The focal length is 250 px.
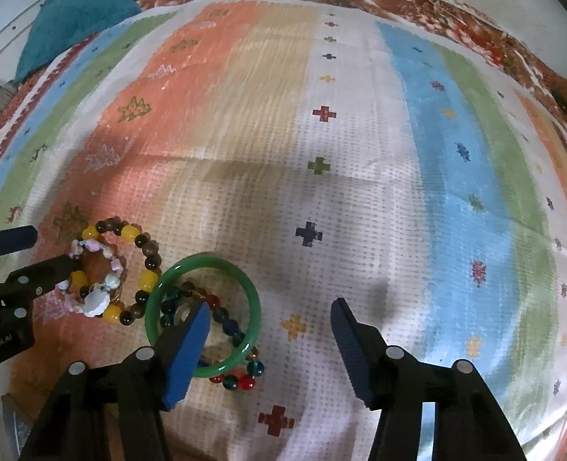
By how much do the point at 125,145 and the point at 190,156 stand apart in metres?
0.07

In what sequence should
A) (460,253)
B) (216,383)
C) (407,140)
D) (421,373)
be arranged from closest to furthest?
(421,373)
(216,383)
(460,253)
(407,140)

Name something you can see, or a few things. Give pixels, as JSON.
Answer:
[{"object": "bangle", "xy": [210, 262]}, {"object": "glass beads", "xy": [230, 329]}]

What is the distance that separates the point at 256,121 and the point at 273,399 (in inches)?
7.85

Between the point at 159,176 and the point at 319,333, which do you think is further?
the point at 159,176

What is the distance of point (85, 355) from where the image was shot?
11.5cm

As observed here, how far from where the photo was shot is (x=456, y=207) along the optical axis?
0.17 meters

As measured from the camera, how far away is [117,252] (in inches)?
5.79

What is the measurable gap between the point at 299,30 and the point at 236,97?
0.588 ft

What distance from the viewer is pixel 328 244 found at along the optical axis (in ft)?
0.50

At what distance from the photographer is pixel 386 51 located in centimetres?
25.7

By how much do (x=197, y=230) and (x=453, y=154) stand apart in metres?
0.23

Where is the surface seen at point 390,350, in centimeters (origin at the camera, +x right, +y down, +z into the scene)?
(3.7, 4.0, 7.3)

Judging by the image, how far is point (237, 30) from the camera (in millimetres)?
262

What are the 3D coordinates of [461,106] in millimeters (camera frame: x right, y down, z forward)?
(222, -157, 223)

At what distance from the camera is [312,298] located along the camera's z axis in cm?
13.9

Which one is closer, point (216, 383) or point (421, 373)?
point (421, 373)

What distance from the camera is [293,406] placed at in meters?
0.11
